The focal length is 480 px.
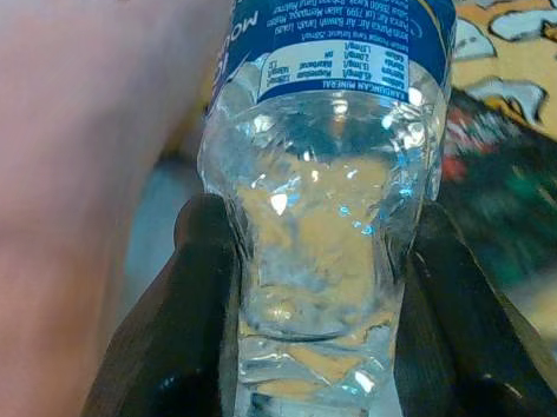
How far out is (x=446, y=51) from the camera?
4.21 inches

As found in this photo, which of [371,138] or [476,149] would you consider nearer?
[371,138]

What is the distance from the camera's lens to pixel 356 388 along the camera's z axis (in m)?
0.096

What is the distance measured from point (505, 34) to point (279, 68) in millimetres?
567

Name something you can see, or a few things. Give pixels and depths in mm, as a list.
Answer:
- bottle [328, 133]: 91 mm

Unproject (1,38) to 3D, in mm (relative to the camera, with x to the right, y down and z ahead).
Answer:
(-127, -78, 216)

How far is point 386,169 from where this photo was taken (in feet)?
0.295

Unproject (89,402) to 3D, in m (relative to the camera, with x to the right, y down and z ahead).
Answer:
(-0.024, 0.025, 0.063)

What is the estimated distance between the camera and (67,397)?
14.9 cm

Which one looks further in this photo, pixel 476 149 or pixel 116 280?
pixel 476 149

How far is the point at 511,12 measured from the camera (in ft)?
2.079

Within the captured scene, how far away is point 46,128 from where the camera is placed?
0.630 ft

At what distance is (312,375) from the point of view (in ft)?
0.315

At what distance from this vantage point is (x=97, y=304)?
176mm

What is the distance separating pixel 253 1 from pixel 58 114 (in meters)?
0.127

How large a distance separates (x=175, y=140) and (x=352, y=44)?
26.3cm

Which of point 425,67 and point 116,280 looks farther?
point 116,280

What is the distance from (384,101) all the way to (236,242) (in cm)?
3.9
